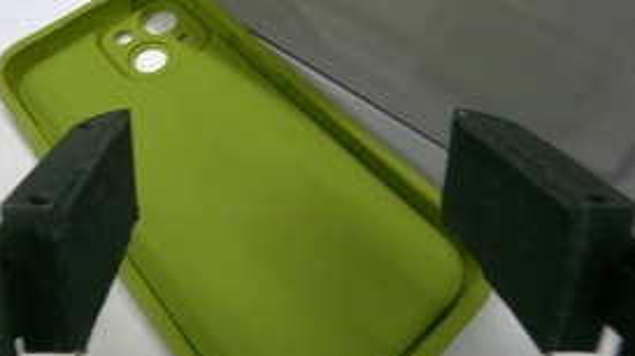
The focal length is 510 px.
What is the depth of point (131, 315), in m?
0.13
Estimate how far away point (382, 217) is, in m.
0.14
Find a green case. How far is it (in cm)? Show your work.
Pixel: (305, 282)
Endpoints: (124, 275), (349, 123)
Apparent size = sqrt((349 - 124)^2 + (275 - 123)^2) = 272 px
Actual size ≈ 7.6 cm
Distance from the camera = focal length * actual size / apparent size = 510 * 7.6 / 272 = 14.2 cm
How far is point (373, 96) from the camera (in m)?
0.16
